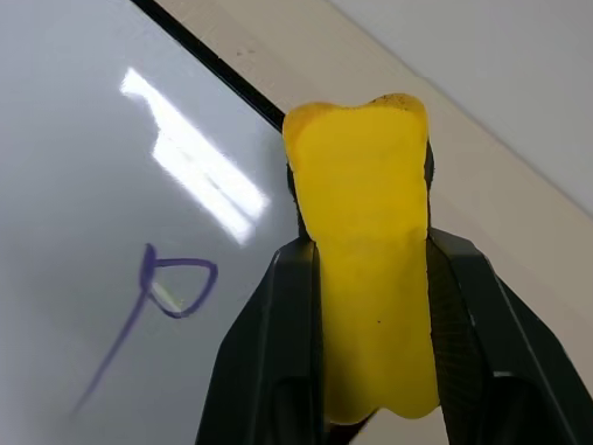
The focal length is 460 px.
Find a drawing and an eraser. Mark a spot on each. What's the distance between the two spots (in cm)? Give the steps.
Drawing: pixel (174, 291), depth ~ 12.9 cm
Eraser: pixel (364, 265), depth ~ 9.2 cm
Offset across the image ~ 5.2 cm
Depth offset = 12.9 - 9.2 = 3.7 cm
Straight-line distance = sqrt(offset across the image**2 + depth offset**2) = sqrt(5.2**2 + 3.7**2) = 6.4 cm
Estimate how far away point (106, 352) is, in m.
0.12
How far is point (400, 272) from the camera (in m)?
0.09
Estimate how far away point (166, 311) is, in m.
0.13
